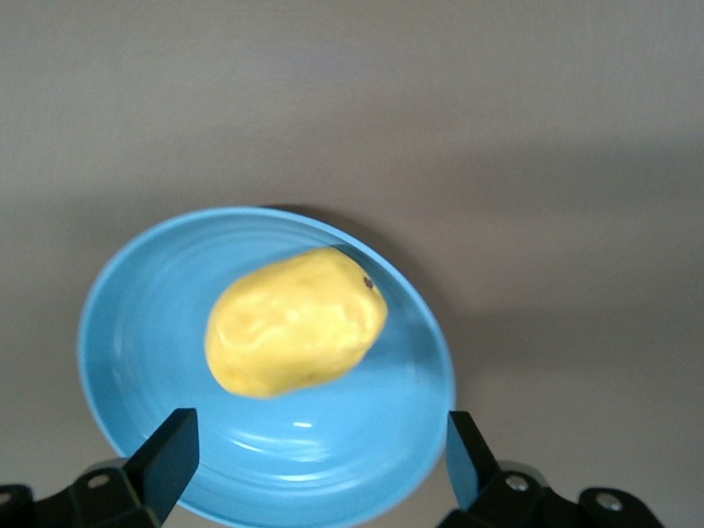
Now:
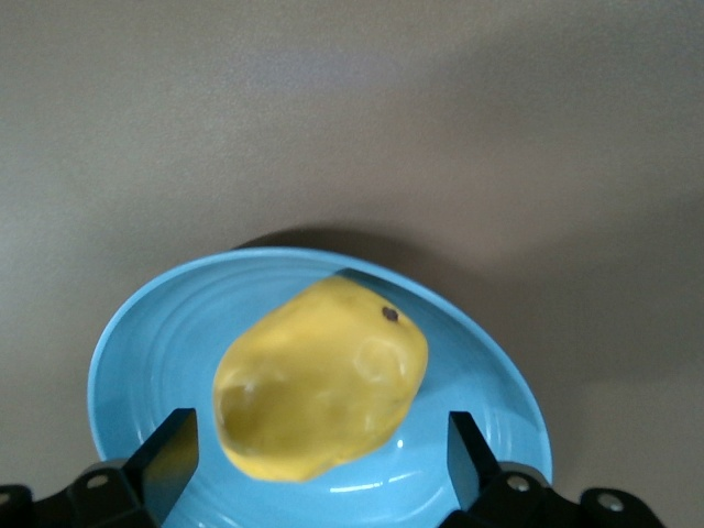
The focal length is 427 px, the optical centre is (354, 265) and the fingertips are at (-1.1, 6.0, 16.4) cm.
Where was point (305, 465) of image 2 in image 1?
[279, 381]
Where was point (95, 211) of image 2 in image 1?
[135, 147]
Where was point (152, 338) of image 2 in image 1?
[155, 267]
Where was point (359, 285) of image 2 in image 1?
[349, 257]
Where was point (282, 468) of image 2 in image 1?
[259, 380]
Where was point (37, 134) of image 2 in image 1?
[108, 70]
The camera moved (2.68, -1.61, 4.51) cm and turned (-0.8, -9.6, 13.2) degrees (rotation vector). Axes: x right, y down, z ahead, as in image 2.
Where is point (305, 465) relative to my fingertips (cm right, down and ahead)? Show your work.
Same point in image 1: (279, 381)
Lens distortion: small
Without the rotation = (279, 381) rotated by (0.8, 9.6, -13.2) degrees = (378, 379)
Disparity in y = 379 - 465 = -86 px
Pixels from centre = 379 - 265 = 114 px
Depth = (focal length * move down - pixels from centre * move ahead) / disparity = (427 * (-1.61) - 114 * 4.51) / (-86) = (-687.47 - 514.14) / (-86) = -1201.61 / (-86) = 14.0 cm
Right of the camera = (x - centre x) * depth / focal length = (305 - 354) * 14.0 / 427 = -1.6 cm
Down from the camera = (y - centre y) * depth / focal length = (465 - 265) * 14.0 / 427 = 6.6 cm
From the fingertips = (right, down, depth) - fingertips = (-1.6, 6.6, 14.0) - (-1.1, 6.0, 16.4) = (-0.5, 0.6, -2.4) cm
Is that point where the fingertips would close? yes
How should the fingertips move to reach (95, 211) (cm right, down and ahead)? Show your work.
Same point in image 1: (135, 147)
Lens distortion: small
Without the rotation = (135, 147) rotated by (0.8, 9.6, -13.2) degrees = (198, 191)
Disparity in x = 198 - 95 = 103 px
Pixels from centre = 198 - 354 = -156 px
Depth = (focal length * move right - pixels from centre * move ahead) / disparity = (427 * 2.68 - (-156) * 4.51) / 103 = (1144.36 - (-703.56)) / 103 = 1847.92 / 103 = 17.9 cm
Right of the camera = (x - centre x) * depth / focal length = (95 - 354) * 17.9 / 427 = -10.9 cm
Down from the camera = (y - centre y) * depth / focal length = (211 - 265) * 17.9 / 427 = -2.3 cm
From the fingertips = (right, down, depth) - fingertips = (-10.9, -2.3, 17.9) - (-1.1, 6.0, 16.4) = (-9.8, -8.3, 1.5) cm
Is that point where the fingertips would close? no
